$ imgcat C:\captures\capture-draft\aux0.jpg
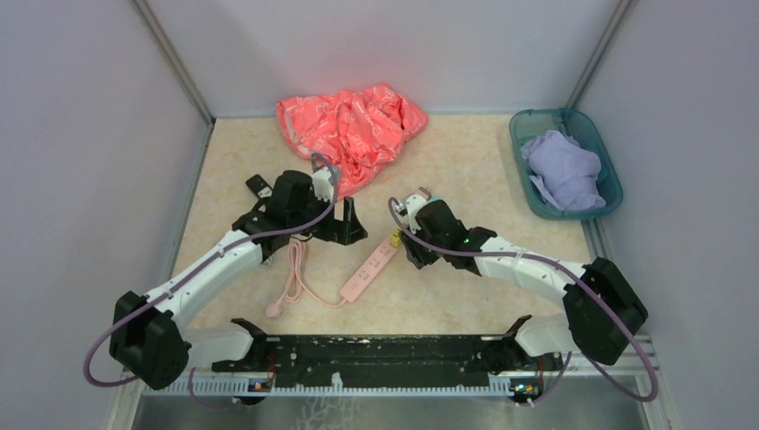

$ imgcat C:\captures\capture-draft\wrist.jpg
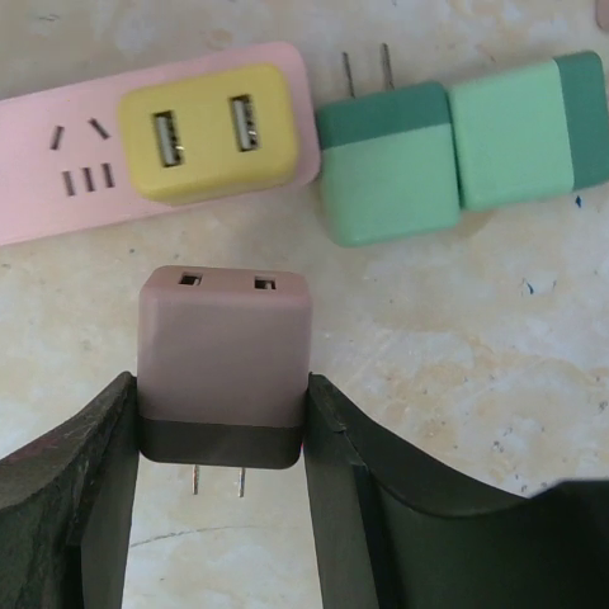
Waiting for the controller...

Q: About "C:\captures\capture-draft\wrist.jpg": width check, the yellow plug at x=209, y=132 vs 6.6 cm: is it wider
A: No.
